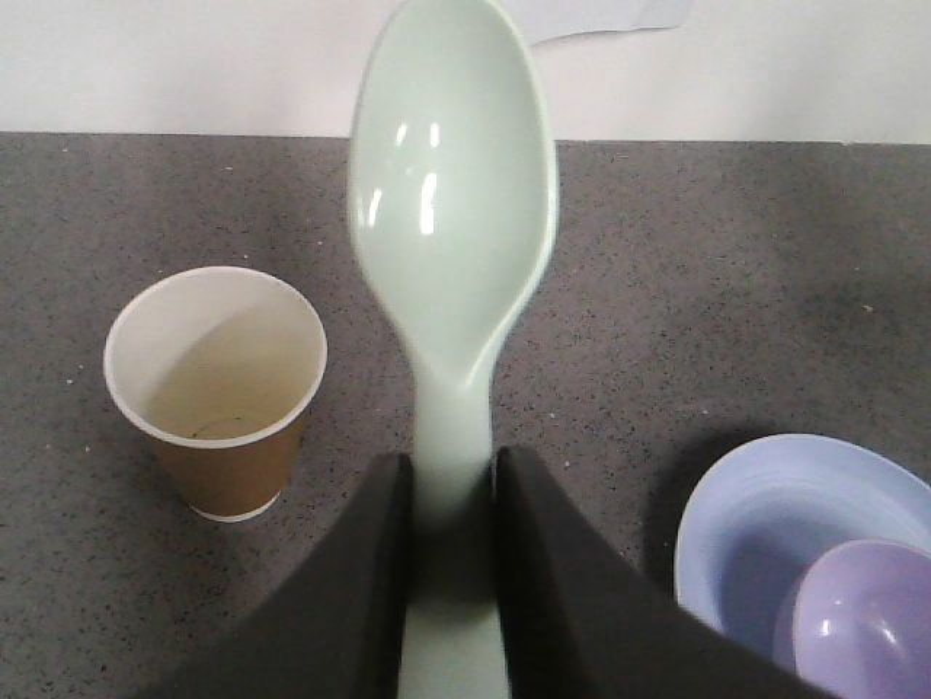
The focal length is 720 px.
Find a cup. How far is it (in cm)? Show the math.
Position in the image: (214, 356)
Edges: (161, 281), (292, 465)
Size in pixels = √((292 - 161)² + (465 - 281)²) = 226 px
True size ≈ 10.5 cm
Depth = focal length × true size / size in pixels = 720 × 10.5 / 226 = 33.5 cm
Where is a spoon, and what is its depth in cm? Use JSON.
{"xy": [454, 188], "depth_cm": 13.2}
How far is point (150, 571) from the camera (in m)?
0.370
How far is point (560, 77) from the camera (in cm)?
57.5
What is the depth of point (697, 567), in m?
0.410
